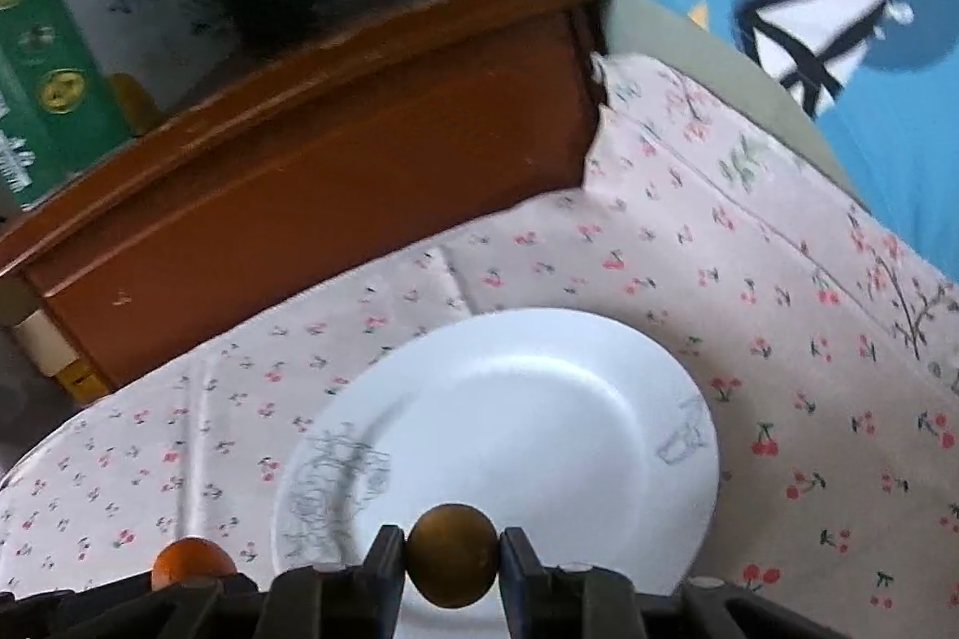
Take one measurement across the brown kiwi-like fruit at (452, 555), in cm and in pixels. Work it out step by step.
Actual size ≈ 2.4 cm
Edge pixels: (452, 504), (452, 608)
Apparent size = 608 - 504 = 104 px
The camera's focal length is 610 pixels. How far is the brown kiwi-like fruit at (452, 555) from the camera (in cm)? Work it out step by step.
Distance = focal length * actual size / apparent size = 610 * 2.4 / 104 = 14.1 cm
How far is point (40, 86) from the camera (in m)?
0.278
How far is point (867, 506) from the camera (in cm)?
19.4
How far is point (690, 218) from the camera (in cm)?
31.5
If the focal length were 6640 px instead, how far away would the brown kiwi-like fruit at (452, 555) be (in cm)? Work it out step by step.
Distance = focal length * actual size / apparent size = 6640 * 2.4 / 104 = 153.2 cm
